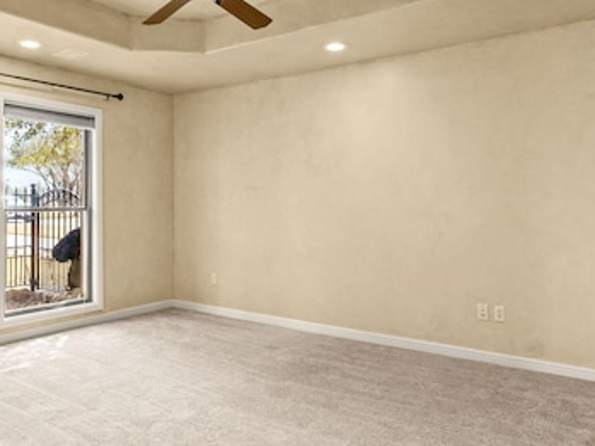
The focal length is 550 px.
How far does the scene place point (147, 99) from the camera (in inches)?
230

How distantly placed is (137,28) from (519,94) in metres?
2.94

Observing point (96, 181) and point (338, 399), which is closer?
point (338, 399)

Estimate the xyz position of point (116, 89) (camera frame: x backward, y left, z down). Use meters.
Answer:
(-5.47, 1.83, -1.35)

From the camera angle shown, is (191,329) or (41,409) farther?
(191,329)

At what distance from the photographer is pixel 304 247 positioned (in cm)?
530

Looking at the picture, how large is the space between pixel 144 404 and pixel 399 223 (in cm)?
263

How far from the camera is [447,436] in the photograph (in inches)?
113

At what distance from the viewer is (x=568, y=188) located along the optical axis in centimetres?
406

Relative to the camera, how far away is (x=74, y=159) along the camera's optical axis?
17.5 ft

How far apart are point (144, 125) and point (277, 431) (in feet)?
13.0

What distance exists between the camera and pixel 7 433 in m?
2.62

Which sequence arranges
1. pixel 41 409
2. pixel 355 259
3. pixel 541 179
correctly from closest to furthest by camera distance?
1. pixel 41 409
2. pixel 541 179
3. pixel 355 259

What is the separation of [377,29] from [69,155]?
3163 mm

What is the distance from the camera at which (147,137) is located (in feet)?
19.1

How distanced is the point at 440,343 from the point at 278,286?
164 cm

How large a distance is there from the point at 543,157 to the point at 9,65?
4233mm

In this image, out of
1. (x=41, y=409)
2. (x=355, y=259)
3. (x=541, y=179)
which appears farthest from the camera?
(x=355, y=259)

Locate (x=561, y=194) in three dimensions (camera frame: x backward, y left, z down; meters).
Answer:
(-4.08, -1.81, -0.18)

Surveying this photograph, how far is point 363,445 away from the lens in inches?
106

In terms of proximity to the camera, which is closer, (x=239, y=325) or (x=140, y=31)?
(x=140, y=31)

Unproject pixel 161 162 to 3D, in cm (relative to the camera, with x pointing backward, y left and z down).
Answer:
(-601, 152, -67)

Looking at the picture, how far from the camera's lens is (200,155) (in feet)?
19.6
